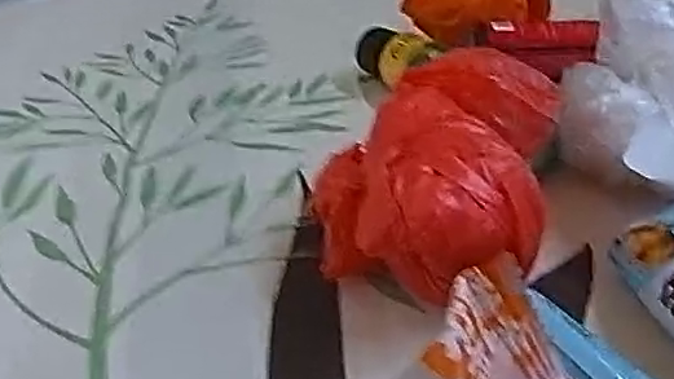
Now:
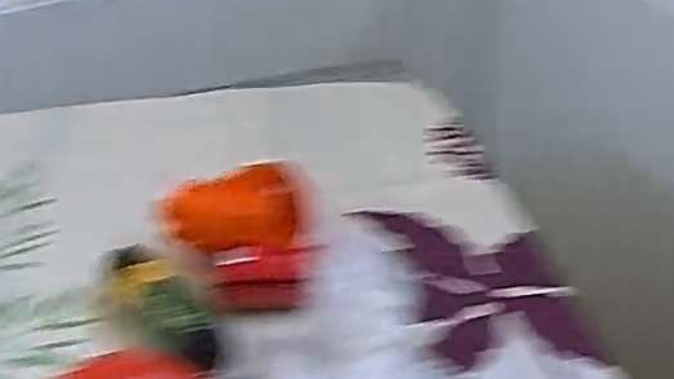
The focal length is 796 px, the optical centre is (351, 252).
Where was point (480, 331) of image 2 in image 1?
out of view
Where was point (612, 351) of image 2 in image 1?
out of view
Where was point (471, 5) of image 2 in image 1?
out of view
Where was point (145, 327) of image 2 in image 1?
hidden
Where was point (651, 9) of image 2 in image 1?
out of view
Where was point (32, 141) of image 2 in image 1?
out of view
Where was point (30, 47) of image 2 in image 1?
out of view
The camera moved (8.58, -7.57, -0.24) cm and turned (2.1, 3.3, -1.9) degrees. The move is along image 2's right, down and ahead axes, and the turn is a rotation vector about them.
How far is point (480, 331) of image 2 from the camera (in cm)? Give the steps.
Match in image 1: out of view, so can't triangulate
Depth by eye ≈ 29.5 cm
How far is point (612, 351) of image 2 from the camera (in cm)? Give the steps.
Match in image 1: out of view, so can't triangulate
Depth by eye ≈ 82.2 cm
